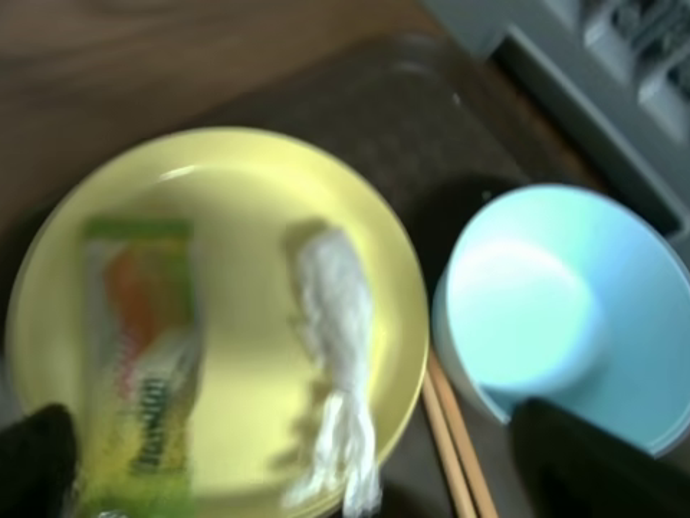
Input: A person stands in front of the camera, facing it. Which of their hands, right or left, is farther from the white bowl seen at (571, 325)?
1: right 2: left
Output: 1
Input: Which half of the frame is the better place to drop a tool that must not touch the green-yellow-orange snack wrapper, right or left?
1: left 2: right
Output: 2
